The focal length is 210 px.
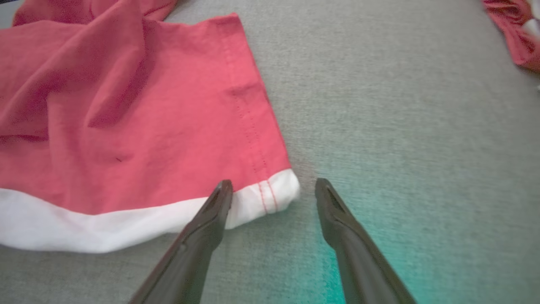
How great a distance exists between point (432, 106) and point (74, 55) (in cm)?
21.4

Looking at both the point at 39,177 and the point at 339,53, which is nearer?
the point at 39,177

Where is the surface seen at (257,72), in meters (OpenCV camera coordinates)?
(-0.008, -0.061, 0.131)

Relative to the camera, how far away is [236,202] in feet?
0.33

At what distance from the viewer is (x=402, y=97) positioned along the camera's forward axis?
0.416 feet

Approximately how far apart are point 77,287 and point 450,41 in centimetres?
28.7

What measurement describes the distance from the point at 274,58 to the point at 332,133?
0.238 ft

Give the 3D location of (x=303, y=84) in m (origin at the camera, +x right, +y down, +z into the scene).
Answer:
(0.021, -0.055, 0.135)

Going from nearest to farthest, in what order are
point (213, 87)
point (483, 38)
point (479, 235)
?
1. point (479, 235)
2. point (213, 87)
3. point (483, 38)

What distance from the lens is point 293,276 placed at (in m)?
0.09

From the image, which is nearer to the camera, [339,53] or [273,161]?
[273,161]

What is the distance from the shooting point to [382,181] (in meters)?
0.11

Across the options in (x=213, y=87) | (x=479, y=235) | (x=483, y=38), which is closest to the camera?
(x=479, y=235)

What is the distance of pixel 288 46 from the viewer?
15.3 cm

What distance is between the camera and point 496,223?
0.10m

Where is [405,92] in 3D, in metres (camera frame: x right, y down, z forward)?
(0.085, -0.048, 0.129)

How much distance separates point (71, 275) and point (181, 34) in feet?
0.53

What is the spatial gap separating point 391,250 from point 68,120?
183 millimetres

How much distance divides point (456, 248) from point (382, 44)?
14.2cm

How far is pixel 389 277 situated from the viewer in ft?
0.18

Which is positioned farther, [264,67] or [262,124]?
[264,67]

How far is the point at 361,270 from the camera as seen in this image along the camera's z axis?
0.06m

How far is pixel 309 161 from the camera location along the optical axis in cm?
11.2
